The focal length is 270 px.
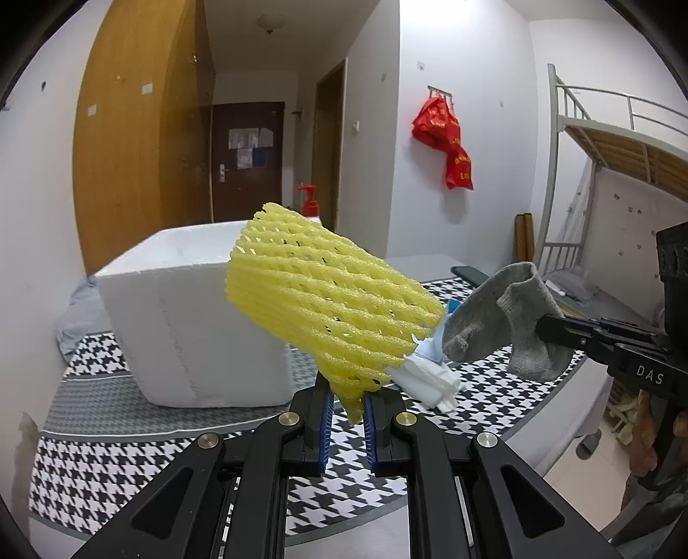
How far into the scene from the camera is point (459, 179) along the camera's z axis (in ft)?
4.719

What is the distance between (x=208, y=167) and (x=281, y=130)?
1.155m

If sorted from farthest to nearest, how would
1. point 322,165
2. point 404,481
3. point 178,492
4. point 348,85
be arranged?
1. point 322,165
2. point 348,85
3. point 404,481
4. point 178,492

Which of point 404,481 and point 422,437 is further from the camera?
point 404,481

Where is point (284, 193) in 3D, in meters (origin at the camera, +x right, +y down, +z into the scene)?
(-0.904, -1.556, 3.615)

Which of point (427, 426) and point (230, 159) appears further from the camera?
point (230, 159)

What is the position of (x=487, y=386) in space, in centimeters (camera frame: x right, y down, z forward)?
(17.9, 11.1, 28.8)

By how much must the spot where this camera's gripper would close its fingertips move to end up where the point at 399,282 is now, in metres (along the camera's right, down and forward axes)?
(0.020, -0.041, -0.032)

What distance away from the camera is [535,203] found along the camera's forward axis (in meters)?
1.903

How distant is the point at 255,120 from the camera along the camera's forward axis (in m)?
2.938

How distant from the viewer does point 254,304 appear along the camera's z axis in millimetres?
119

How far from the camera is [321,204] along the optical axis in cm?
280.9

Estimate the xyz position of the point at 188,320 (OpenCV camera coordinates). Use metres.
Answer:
(-0.130, 0.017, 0.190)

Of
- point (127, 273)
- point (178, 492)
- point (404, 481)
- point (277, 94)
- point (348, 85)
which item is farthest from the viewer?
point (277, 94)

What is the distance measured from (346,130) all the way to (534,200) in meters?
1.818

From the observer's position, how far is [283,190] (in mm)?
3586

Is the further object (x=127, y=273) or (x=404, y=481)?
(x=404, y=481)

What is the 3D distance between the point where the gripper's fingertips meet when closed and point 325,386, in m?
0.035

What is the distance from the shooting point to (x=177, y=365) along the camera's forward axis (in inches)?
8.12

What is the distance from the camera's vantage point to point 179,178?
1419 mm

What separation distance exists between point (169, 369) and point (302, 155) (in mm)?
3322

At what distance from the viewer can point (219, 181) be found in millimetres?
3148

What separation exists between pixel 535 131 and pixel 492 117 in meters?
0.718

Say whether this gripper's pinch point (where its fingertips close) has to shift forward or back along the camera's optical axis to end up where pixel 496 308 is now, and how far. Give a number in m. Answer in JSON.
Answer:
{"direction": "forward", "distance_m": 0.046}

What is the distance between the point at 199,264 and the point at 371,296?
14.3cm

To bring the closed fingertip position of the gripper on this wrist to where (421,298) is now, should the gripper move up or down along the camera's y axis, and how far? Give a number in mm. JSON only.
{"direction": "up", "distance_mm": 35}

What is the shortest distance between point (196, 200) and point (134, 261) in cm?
243.1
